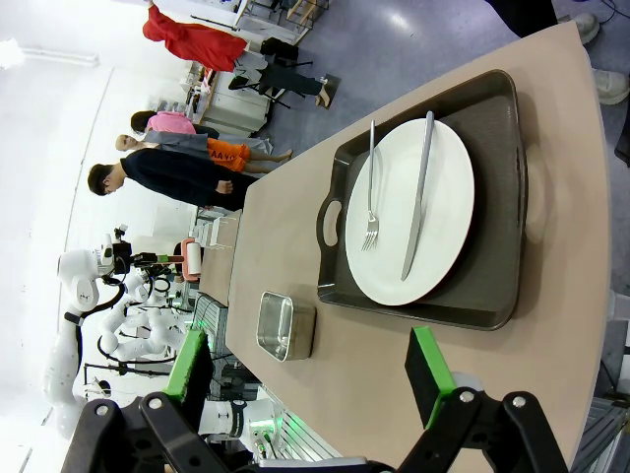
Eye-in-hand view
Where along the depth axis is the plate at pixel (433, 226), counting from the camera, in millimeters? ~426 mm
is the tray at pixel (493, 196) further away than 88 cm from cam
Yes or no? No
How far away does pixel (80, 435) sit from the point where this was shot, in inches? ~3.1 in
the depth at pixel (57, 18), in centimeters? ~299.5 cm
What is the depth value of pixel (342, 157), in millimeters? ~649 mm
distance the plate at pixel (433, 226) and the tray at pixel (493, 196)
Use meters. ~0.088 m
